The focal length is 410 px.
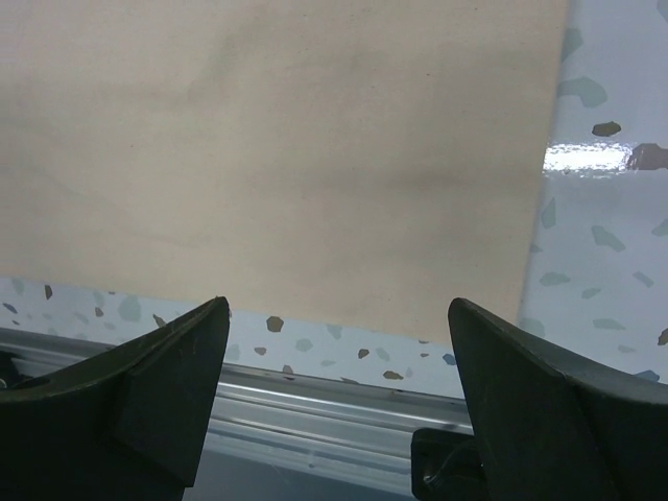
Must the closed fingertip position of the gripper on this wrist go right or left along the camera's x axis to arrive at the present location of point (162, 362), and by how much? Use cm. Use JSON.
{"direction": "left", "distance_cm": 4.0}

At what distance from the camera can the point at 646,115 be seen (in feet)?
0.547

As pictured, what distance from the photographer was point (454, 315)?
142mm

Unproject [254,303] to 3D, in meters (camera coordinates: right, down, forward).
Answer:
(-0.059, 0.031, 0.277)

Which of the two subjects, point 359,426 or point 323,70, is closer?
point 323,70

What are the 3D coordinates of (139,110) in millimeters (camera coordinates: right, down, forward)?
(-115, -83, 231)

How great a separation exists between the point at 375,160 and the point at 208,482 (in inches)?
14.83

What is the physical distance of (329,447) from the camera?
32.7cm

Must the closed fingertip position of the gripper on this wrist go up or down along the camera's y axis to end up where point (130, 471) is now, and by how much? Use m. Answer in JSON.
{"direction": "down", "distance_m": 0.024}

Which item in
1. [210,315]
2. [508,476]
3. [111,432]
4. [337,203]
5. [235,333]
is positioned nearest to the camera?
[111,432]

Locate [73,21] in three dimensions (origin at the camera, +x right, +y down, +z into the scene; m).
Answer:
(-0.144, -0.126, 0.217)

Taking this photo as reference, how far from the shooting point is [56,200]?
28.6 centimetres

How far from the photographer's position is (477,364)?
118mm

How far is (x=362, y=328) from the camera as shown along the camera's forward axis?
0.260 metres

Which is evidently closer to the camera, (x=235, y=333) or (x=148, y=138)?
(x=148, y=138)

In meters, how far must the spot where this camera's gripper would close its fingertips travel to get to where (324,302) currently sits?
0.110

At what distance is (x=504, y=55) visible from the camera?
0.170 meters

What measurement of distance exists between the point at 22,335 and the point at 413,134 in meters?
0.417

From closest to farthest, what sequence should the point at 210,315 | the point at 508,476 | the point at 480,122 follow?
1. the point at 508,476
2. the point at 210,315
3. the point at 480,122

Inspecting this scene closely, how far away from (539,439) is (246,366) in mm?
263

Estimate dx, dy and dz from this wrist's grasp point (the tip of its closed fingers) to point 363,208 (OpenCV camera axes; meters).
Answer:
(0.013, -0.044, 0.071)

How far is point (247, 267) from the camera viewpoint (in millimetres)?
263

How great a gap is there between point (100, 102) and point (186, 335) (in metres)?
0.196

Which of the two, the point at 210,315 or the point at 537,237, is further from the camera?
the point at 537,237

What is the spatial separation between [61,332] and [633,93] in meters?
0.446

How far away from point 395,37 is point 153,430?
0.173 metres

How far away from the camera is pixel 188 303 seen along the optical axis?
29.8 cm
